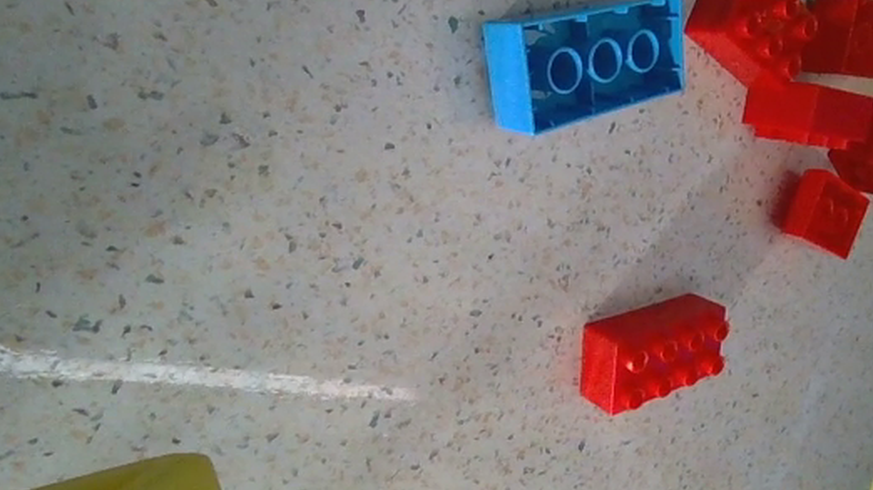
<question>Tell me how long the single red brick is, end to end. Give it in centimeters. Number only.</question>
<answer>6.6</answer>
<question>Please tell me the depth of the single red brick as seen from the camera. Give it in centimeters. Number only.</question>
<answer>25.0</answer>
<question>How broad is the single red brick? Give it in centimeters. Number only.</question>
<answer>3.6</answer>
